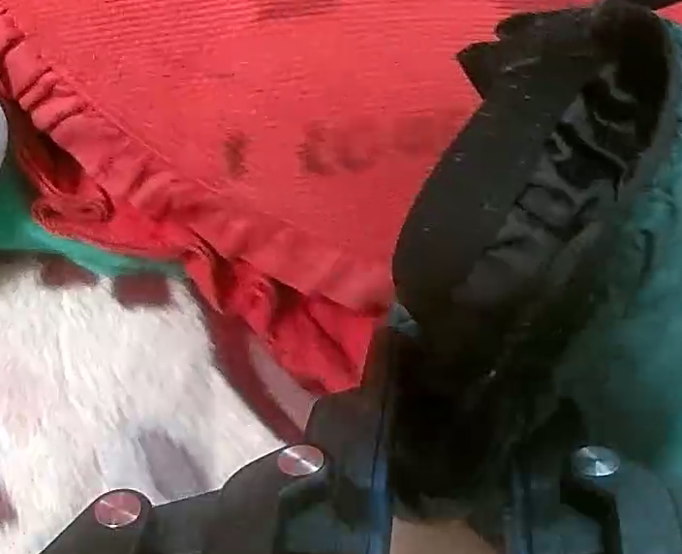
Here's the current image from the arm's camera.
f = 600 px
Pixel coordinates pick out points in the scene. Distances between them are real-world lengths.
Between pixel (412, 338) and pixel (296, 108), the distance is 0.094 m.
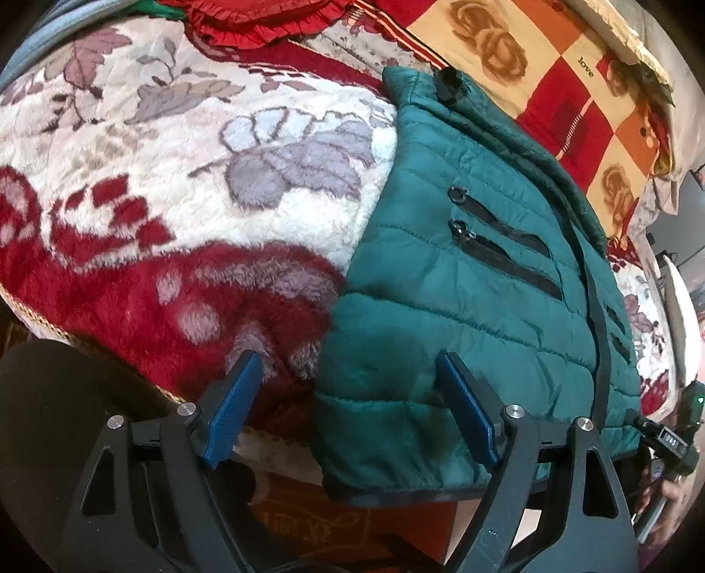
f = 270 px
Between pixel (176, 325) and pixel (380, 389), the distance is 0.100 m.
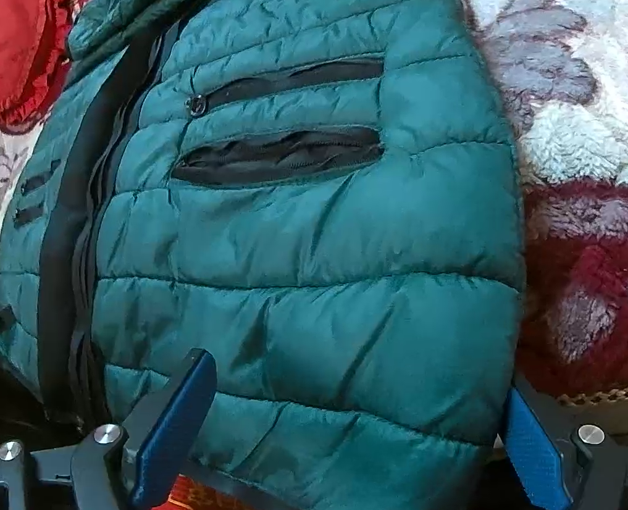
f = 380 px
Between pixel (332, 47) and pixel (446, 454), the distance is 0.175 m.
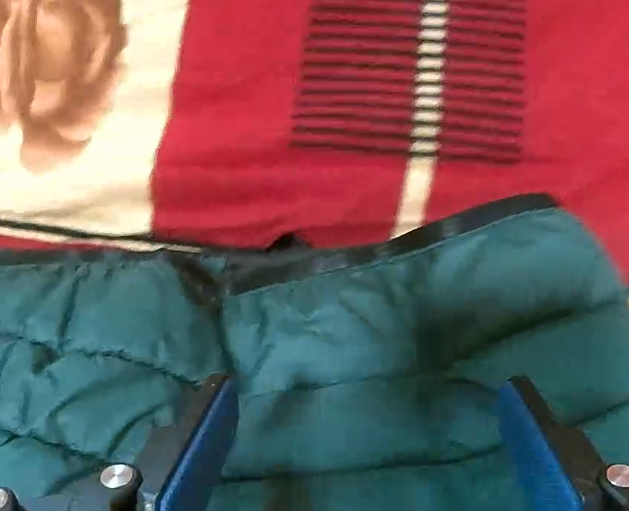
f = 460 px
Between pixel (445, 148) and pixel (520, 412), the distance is 0.158 m.
